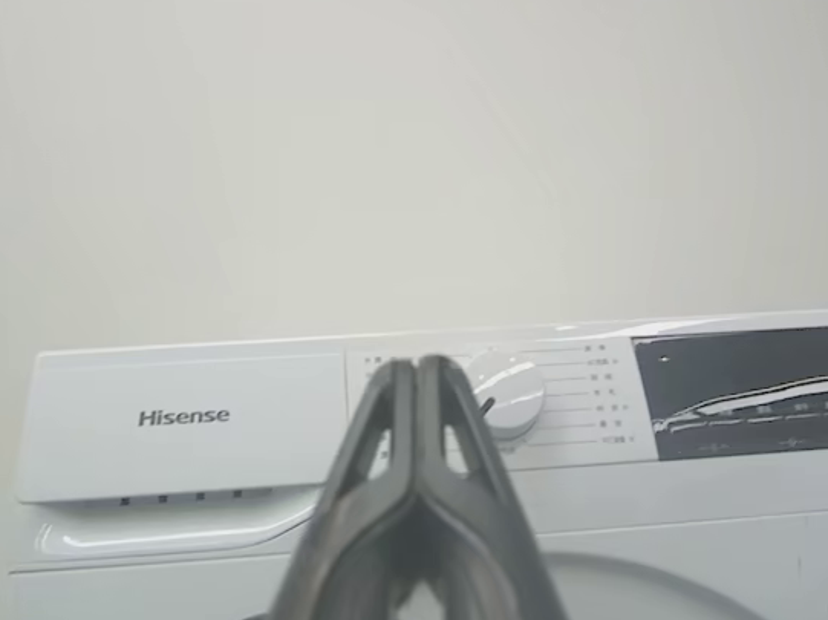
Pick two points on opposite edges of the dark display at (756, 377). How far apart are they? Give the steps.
Physical size ~ 8.3 cm
Endpoints: (753, 331), (762, 451)
Size in pixels = sqrt((762 - 753)**2 + (451 - 331)**2) = 120 px
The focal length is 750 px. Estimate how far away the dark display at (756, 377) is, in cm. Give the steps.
Distance = focal length * physical size / size in pixels = 750 * 8.3 / 120 = 51.9 cm
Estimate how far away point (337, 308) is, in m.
1.104
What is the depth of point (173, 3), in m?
1.199
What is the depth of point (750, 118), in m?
1.219
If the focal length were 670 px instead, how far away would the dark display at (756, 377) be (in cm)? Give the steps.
Distance = focal length * physical size / size in pixels = 670 * 8.3 / 120 = 46.3 cm
